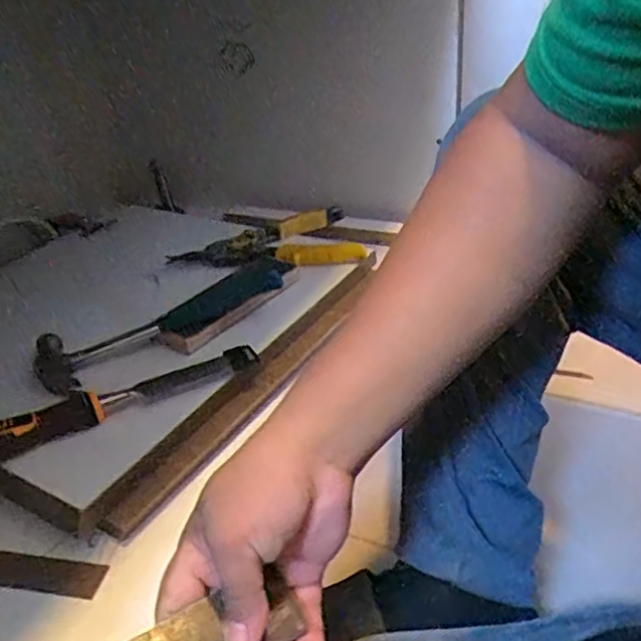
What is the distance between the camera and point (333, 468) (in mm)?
348

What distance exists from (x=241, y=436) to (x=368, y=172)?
1.313 feet

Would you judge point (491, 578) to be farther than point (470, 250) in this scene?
Yes

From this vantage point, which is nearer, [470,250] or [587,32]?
[587,32]

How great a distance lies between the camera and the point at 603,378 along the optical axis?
78.5cm

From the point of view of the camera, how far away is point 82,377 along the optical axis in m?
0.601

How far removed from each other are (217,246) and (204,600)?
47.4cm

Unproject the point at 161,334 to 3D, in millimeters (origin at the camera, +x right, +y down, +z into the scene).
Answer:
(-151, 13, 610)

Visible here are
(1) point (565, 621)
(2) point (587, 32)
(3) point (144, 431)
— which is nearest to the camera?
(2) point (587, 32)

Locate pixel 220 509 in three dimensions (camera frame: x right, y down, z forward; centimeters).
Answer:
(-5.3, 10.0, 33.8)

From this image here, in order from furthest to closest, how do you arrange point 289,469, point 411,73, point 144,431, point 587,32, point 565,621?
point 411,73 > point 144,431 > point 565,621 > point 289,469 > point 587,32

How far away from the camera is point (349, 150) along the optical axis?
2.482 ft

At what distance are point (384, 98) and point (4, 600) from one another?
588 mm

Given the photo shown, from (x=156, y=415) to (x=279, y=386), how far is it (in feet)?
0.381

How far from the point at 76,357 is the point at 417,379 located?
37.0cm

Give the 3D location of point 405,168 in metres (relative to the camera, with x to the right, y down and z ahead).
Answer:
(0.107, -0.193, 0.811)

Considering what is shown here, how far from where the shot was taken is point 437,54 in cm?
73.8

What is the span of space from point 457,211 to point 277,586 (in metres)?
0.237

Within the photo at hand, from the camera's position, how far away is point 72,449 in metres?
0.542

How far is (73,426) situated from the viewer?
53.0cm

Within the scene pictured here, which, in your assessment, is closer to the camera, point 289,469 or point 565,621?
point 289,469

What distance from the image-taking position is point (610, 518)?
645 millimetres

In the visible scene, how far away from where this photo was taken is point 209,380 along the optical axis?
577 millimetres
